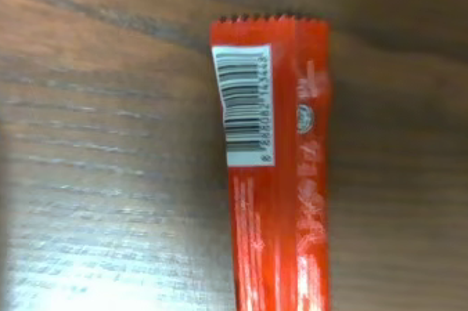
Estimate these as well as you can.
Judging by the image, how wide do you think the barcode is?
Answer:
1.3cm
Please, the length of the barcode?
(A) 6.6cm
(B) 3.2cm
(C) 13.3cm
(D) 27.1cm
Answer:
B
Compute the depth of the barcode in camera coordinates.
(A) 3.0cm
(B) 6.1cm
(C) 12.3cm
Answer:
C
